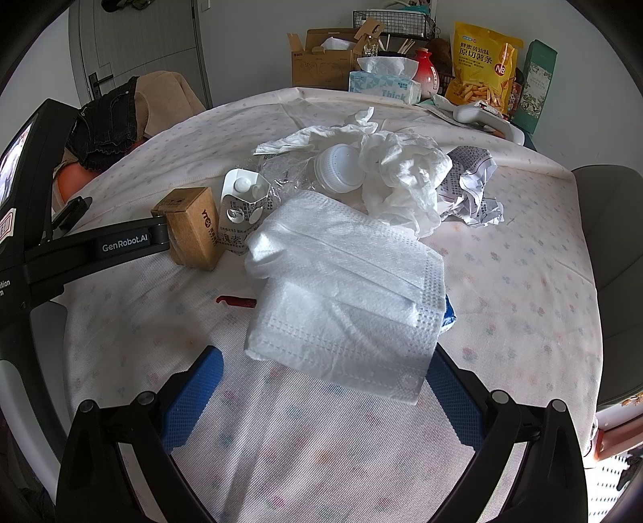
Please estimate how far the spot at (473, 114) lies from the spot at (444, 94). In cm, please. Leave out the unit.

29.7

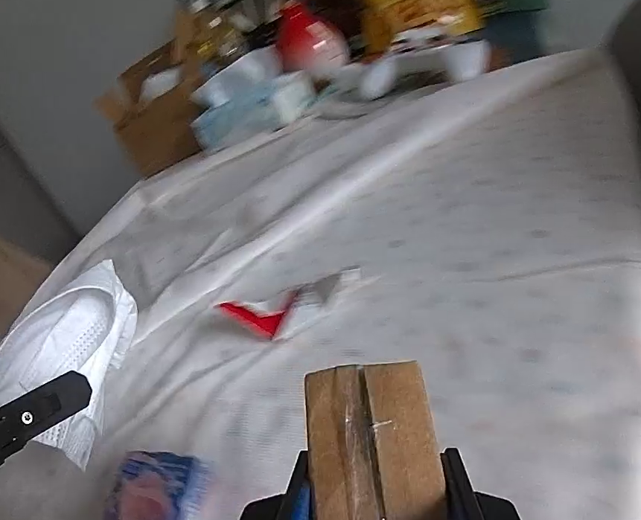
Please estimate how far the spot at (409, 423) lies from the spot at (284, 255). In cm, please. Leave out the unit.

23.1

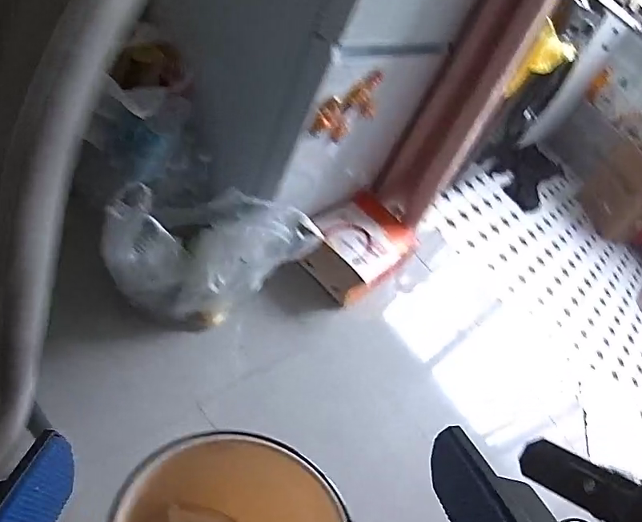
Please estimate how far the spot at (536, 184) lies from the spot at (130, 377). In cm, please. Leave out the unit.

191.2

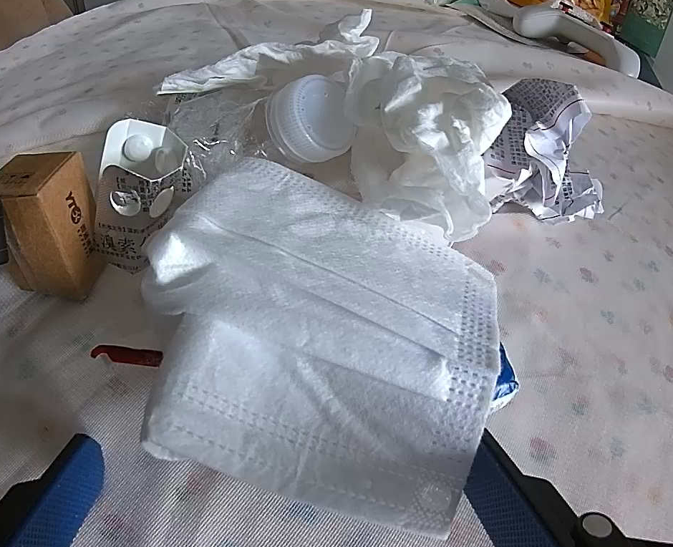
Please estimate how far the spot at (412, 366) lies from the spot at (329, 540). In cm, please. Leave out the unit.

5.0

